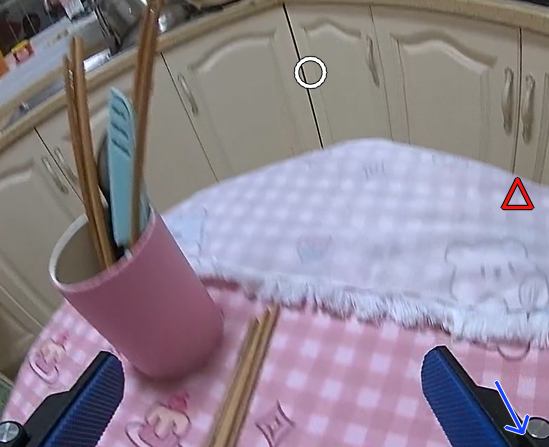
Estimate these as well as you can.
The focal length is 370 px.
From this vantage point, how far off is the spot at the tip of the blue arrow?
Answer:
Approx. 59 mm
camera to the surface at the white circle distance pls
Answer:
Approx. 1203 mm
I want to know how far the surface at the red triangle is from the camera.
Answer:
Approx. 277 mm
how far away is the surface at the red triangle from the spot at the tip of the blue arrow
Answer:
Approx. 278 mm
